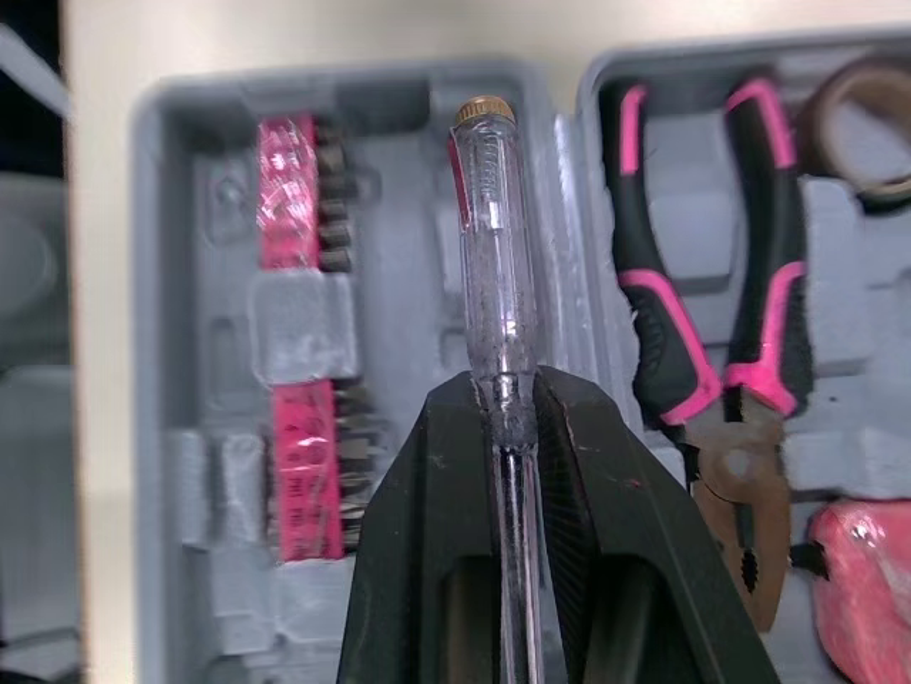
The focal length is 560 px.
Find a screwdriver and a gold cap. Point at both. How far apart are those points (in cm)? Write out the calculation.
Screwdriver: pixel (486, 146), depth ~ 11.0 cm
Gold cap: pixel (481, 106), depth ~ 11.9 cm
Gap in the image plane ~ 1.2 cm
Depth gap = 11.9 - 11.0 = 0.9 cm
Distance = sqrt(gap in the image plane**2 + depth gap**2) = sqrt(1.2**2 + 0.9**2) = 1.5 cm
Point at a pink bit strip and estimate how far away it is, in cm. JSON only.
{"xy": [706, 391], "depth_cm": 14.5}
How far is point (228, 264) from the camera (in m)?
0.16
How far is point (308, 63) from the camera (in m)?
0.18
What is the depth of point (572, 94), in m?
0.17
